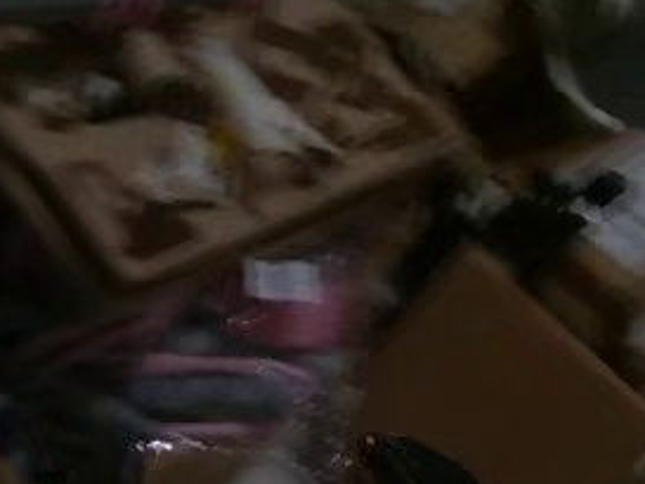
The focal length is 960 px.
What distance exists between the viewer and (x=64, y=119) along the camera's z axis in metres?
0.51

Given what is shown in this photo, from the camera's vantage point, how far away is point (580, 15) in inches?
41.06

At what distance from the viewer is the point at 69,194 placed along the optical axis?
0.48 meters

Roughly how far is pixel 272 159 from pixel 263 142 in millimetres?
11

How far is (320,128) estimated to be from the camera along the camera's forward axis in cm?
61.5

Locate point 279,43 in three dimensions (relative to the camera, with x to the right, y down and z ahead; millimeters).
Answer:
(-30, -132, 646)

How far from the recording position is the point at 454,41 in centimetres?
93.9

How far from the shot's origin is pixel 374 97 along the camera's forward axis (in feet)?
2.21

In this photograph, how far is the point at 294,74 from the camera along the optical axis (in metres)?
0.63

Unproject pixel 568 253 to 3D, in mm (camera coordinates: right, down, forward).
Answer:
(208, 11, 866)

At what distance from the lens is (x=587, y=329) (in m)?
0.87

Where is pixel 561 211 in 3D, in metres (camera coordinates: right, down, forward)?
(0.206, -0.026, 0.882)

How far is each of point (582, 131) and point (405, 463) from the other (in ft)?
3.10

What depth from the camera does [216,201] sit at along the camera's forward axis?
0.53 metres
